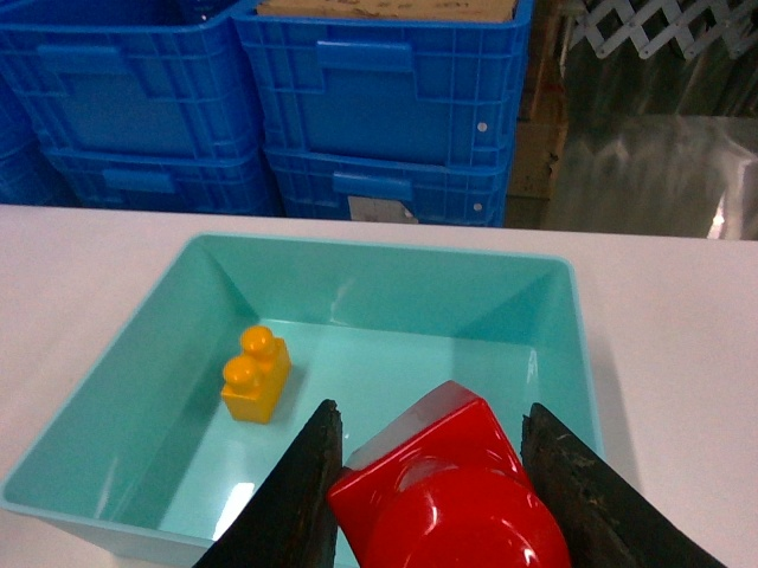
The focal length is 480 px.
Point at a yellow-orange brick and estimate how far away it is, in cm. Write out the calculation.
Pixel: (255, 374)
Endpoints: (236, 418), (273, 335)
Apparent size = sqrt((273 - 236)^2 + (418 - 335)^2) = 91 px
Real size: about 7.3 cm
Depth = focal length * real size / apparent size = 480 * 7.3 / 91 = 38.5 cm
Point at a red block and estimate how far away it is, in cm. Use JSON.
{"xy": [456, 490], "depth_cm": 6.7}
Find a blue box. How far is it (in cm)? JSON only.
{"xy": [140, 113], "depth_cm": 58.1}
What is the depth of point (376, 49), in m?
0.484
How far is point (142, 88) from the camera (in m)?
0.554
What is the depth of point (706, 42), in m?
1.222
